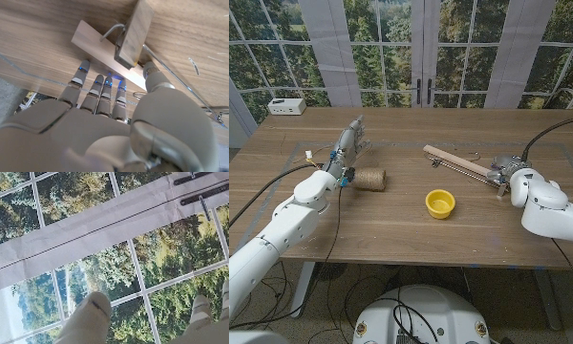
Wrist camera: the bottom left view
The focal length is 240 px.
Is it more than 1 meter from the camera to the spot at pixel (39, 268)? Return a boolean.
False

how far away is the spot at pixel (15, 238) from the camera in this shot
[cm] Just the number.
67.9

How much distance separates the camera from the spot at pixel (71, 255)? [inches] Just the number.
24.1

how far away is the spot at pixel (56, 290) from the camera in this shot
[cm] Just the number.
61.7

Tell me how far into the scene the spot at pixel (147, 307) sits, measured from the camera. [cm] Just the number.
52.3

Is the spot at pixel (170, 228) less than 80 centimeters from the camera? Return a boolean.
True

